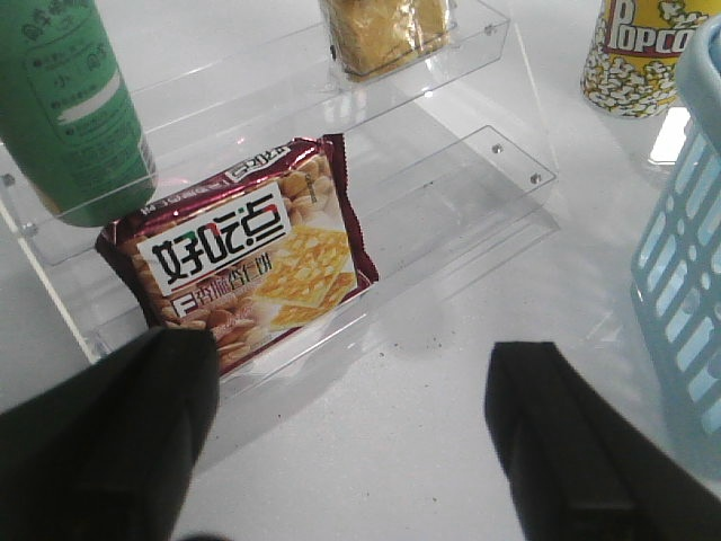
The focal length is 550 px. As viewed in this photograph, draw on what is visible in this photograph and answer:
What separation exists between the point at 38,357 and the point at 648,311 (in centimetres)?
40.6

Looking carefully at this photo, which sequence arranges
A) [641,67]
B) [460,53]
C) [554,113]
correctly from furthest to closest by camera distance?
[554,113]
[641,67]
[460,53]

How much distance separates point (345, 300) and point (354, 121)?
0.12 m

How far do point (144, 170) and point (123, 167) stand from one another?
0.02m

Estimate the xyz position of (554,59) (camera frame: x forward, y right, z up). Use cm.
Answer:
(58.0, 20.1, 19.5)

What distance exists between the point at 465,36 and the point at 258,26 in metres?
0.30

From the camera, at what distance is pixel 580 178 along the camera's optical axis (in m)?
0.47

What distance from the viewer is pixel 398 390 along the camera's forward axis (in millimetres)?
356

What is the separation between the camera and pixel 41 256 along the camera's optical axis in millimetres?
290

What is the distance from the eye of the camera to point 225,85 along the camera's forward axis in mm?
551

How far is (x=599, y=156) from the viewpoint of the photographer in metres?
0.49

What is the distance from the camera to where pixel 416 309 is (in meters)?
0.39

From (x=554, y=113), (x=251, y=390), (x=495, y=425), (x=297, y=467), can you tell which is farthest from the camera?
(x=554, y=113)

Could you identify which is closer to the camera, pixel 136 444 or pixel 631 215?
pixel 136 444

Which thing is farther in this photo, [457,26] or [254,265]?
[457,26]

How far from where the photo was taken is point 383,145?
50.1 centimetres

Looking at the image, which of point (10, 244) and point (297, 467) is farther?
point (10, 244)

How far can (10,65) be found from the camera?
23.3 cm

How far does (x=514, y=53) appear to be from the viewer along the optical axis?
0.59m

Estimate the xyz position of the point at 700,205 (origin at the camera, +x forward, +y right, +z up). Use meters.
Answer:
(0.302, 0.183, 0.023)

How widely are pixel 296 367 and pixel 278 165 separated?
137 millimetres

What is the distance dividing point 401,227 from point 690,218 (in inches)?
7.81

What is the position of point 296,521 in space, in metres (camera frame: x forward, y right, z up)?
(0.309, -0.036, -0.151)
